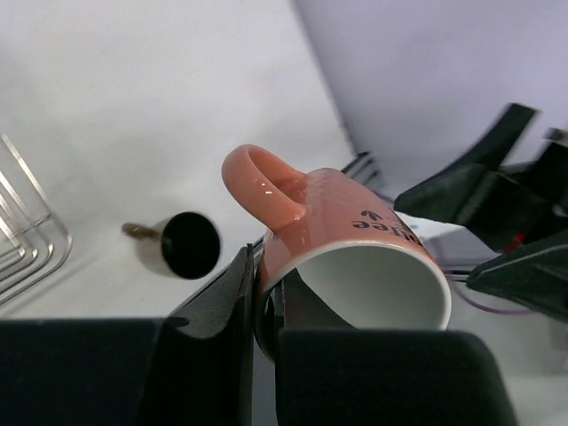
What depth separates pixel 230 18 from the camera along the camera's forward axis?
529mm

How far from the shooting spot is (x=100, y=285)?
0.356 metres

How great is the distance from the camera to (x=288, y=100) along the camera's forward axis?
599 mm

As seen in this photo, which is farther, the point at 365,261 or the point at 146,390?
the point at 365,261

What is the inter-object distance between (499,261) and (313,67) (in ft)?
1.890

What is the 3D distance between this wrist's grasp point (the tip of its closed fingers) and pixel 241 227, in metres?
0.348

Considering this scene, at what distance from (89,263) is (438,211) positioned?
1.093 ft

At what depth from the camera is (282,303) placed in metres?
0.088

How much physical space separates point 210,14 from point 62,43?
22.2cm

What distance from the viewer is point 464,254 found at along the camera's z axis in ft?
2.408

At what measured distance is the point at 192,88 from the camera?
464 mm

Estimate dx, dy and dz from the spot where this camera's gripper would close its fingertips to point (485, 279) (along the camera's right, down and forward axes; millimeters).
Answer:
(113, 16, 33)

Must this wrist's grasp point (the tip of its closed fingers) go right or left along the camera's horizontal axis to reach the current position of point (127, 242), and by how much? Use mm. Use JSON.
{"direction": "left", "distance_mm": 165}

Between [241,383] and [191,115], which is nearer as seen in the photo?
[241,383]

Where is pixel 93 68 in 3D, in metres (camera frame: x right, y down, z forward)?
(-0.208, -0.161, 0.378)

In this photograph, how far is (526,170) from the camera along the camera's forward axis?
25.6 cm

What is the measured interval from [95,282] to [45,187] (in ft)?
0.344

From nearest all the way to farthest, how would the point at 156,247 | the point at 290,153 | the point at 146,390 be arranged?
1. the point at 146,390
2. the point at 156,247
3. the point at 290,153

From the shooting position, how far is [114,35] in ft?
1.311

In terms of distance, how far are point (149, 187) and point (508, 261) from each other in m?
0.360

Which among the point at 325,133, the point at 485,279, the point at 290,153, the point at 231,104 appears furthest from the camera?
the point at 325,133

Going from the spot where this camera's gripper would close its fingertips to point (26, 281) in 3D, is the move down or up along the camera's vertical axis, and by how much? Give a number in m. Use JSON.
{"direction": "down", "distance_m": 0.043}

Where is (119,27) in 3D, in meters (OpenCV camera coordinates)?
(-0.192, -0.220, 0.404)

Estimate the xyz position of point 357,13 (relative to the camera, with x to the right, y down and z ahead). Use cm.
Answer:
(13.6, -36.8, 62.8)

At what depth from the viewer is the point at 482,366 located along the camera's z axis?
32 mm

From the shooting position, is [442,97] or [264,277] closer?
[264,277]

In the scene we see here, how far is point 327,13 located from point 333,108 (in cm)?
17.7
